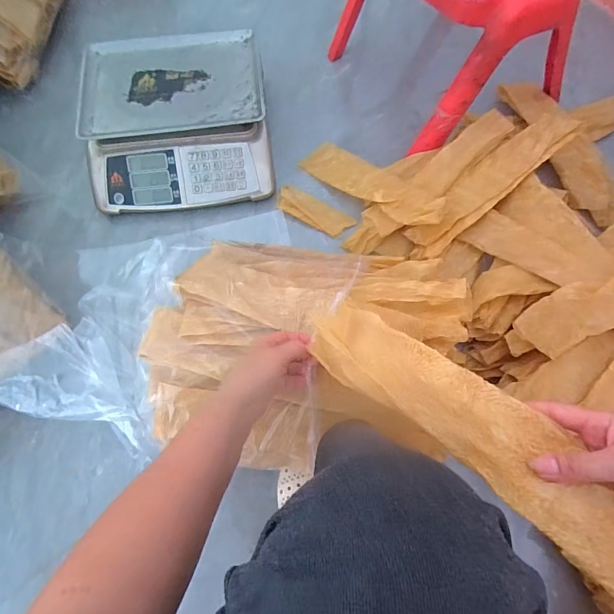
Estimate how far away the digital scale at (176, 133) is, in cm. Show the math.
Opposite edges: (75, 126), (266, 126)
True size ≈ 37.4 cm
Size in the image = 266 − 75 = 191 px
Focal length ≈ 380 px
Distance from the camera = focal length × true size / size in the image = 380 × 37.4 / 191 = 74.4 cm
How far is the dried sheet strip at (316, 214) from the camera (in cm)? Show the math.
Opposite edges: (279, 190), (350, 228)
True size ≈ 15.5 cm
Size in the image = √((350 − 279)² + (228 − 190)²) = 81 px
Distance from the camera = focal length × true size / size in the image = 380 × 15.5 / 81 = 72.7 cm
